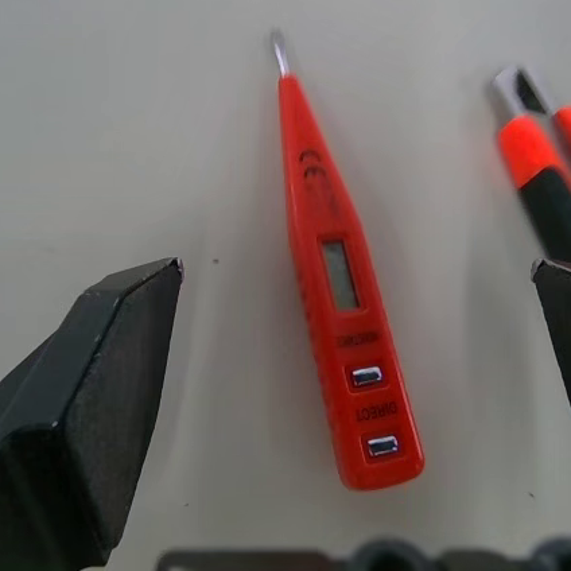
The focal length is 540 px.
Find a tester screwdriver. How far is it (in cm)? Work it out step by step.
Position in the image: (337, 270)
Opposite edges: (295, 267), (368, 249)
Span in pixels = √((368 - 295)² + (267 - 249)²) = 75 px
Actual span ≈ 1.8 cm
Distance = focal length × actual span / span in pixels = 540 × 1.8 / 75 = 13.0 cm
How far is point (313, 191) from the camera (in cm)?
13.0
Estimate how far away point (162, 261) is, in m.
0.099
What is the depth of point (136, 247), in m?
0.125
